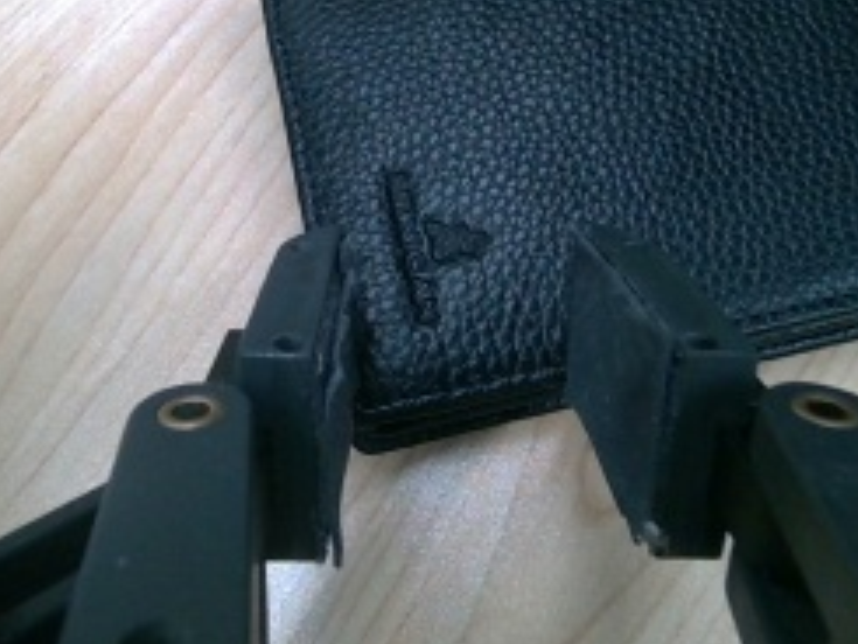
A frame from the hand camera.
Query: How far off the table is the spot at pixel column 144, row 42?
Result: 0.0 inches
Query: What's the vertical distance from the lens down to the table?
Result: 4.9 inches
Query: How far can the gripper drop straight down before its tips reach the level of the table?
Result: 0.7 inches
